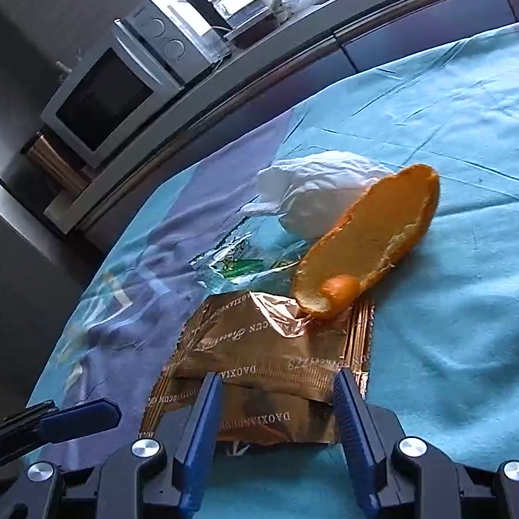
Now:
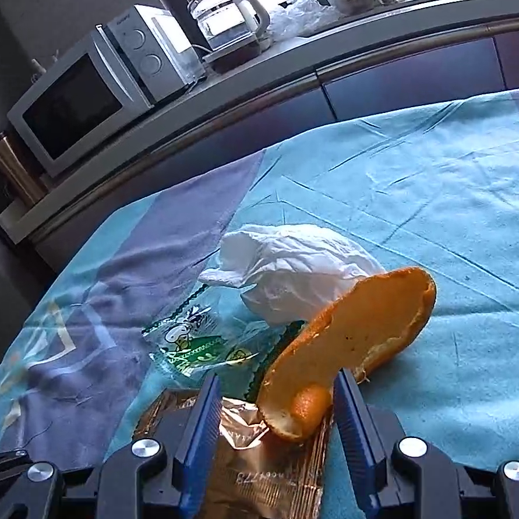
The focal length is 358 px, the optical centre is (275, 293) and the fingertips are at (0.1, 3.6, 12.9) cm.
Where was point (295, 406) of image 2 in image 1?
[327, 287]
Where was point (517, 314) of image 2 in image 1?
out of view
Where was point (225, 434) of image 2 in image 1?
[274, 325]
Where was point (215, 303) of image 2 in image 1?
[256, 232]
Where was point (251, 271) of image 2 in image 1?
[285, 196]
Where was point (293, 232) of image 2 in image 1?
[317, 158]
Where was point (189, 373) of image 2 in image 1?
[236, 280]
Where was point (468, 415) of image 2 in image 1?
[488, 288]
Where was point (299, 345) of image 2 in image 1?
[326, 239]
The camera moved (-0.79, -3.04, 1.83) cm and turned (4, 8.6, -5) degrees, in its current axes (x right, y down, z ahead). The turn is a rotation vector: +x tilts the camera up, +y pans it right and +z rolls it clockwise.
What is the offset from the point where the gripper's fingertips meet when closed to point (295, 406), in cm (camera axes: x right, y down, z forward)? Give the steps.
Match in image 1: (327, 287)
Lens distortion: small
Without the rotation = (327, 287) rotated by (-4, -8.6, 5) degrees = (272, 314)
Shift in y = 314 − 406 = -92 px
Pixels from centre = 314 − 293 = 21 px
Depth = (focal length × move down − pixels from centre × move ahead) ÷ shift = (358 × (-3.04) − 21 × 1.83) ÷ (-92) = (-1088.32 − 38.43) ÷ (-92) = -1126.75 ÷ (-92) = 12.2 cm
Right of the camera = (x − centre x) × depth ÷ focal length = (295 − 275) × 12.2 ÷ 358 = 0.7 cm
Down from the camera = (y − centre y) × depth ÷ focal length = (406 − 293) × 12.2 ÷ 358 = 3.9 cm
From the fingertips = (right, down, depth) − fingertips = (0.7, 3.9, 12.2) − (0.1, 3.6, 12.9) = (0.6, 0.3, -0.7) cm
Between the fingers? yes
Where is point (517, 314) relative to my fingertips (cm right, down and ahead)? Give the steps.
Match in image 1: out of view, so can't triangulate
Depth ≈ 12.5 cm
Right of the camera ≈ 10.2 cm
Down from the camera ≈ 0.9 cm
From the fingertips = (right, down, depth) − fingertips = (10.2, 0.9, 12.5) − (0.1, 3.6, 12.9) = (10.1, -2.7, -0.4) cm
Between the fingers? no
